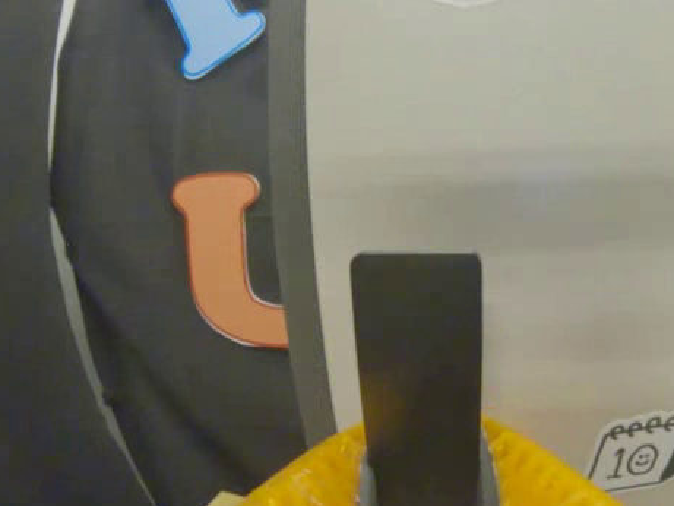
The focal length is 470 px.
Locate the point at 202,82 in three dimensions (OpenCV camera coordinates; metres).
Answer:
(-0.270, -0.365, 0.822)

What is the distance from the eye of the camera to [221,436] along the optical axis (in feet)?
2.833

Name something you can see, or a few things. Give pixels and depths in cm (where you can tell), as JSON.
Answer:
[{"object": "handle", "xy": [417, 395], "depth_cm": 11.3}, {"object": "calendar sticker", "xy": [644, 449]}, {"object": "cabinet door", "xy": [641, 220], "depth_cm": 13.6}]

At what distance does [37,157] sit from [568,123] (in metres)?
1.024

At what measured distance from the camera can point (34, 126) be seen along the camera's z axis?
2.682 ft

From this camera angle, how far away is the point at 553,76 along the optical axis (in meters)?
0.139

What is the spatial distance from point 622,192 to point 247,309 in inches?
28.51

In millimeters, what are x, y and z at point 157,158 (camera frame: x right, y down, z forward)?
(-362, -206, 868)

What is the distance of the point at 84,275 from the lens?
93.0 cm

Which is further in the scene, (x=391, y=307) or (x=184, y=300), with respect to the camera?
(x=184, y=300)

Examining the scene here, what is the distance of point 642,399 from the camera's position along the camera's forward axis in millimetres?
143

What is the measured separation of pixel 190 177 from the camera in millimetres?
831

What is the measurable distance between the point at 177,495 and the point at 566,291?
1.118 m

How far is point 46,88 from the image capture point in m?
0.827

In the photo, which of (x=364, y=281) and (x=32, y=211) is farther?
(x=32, y=211)

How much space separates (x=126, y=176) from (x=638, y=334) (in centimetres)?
94.1

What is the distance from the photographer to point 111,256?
0.906m
